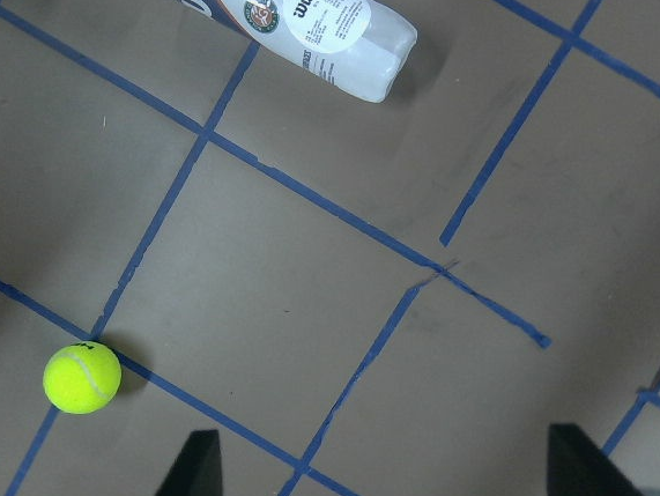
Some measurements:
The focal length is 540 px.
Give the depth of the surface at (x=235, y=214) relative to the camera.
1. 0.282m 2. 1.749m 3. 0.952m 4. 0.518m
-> 4
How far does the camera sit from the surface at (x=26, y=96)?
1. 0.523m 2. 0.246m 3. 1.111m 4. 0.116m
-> 1
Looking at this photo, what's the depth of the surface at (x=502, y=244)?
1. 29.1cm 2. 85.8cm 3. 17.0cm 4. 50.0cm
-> 4
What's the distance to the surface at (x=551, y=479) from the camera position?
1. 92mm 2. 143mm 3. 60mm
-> 2
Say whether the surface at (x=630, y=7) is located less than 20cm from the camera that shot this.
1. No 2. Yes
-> 1
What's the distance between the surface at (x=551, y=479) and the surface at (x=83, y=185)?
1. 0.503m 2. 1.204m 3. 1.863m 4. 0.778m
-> 1
